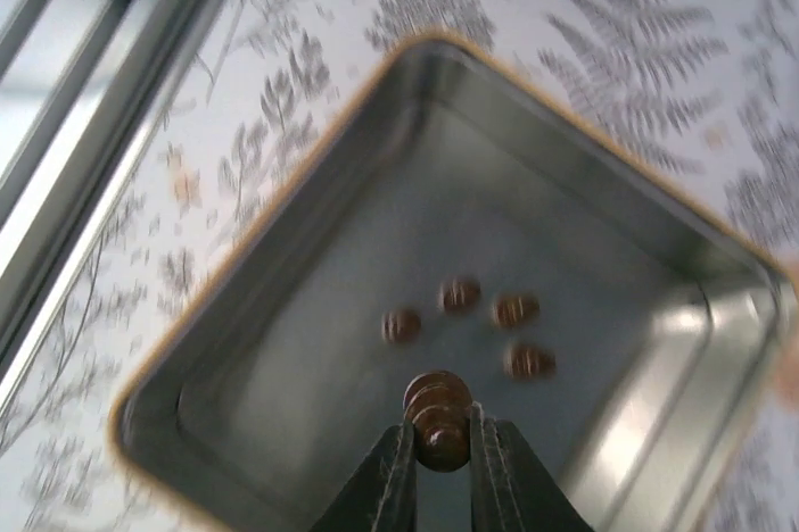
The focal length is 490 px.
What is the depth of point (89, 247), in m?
0.203
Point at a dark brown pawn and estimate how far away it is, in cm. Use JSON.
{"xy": [401, 321], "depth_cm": 21.2}
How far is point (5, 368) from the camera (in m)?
0.193
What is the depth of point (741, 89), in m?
0.258
